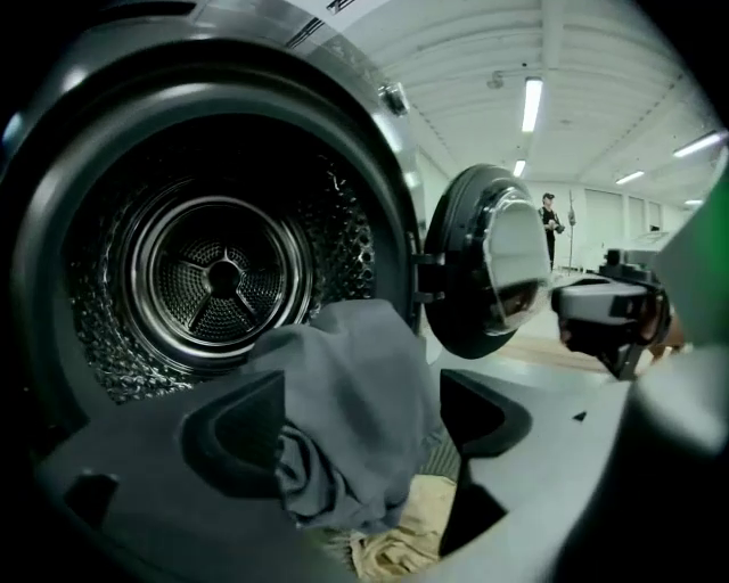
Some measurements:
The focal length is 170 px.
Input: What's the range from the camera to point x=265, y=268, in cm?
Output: 52.4cm
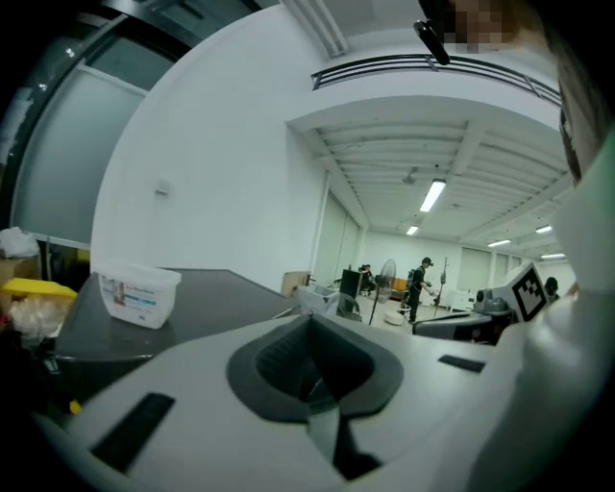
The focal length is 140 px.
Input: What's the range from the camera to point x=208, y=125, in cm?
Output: 72.5cm
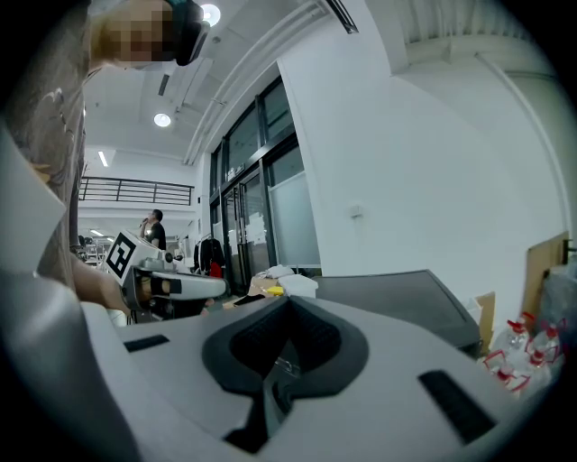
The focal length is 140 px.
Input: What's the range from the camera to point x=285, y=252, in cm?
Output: 196.4cm
